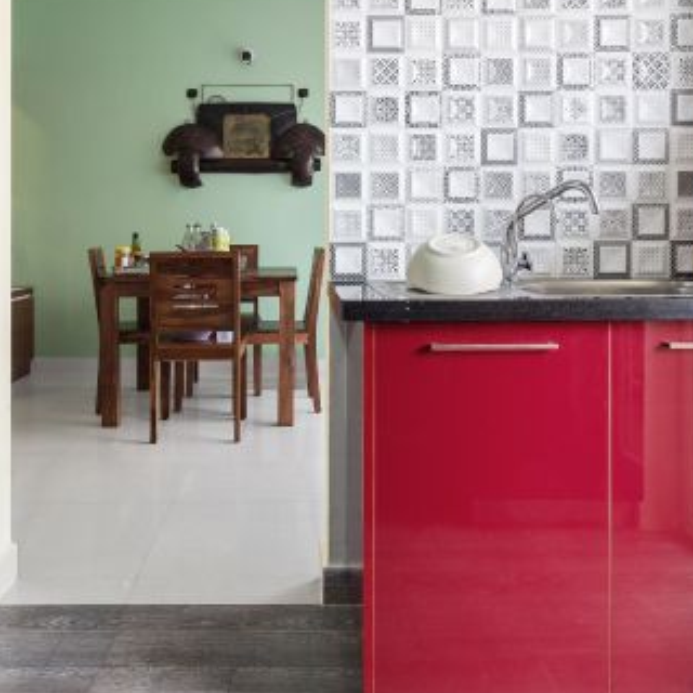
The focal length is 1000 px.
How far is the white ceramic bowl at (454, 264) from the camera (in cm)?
214.6
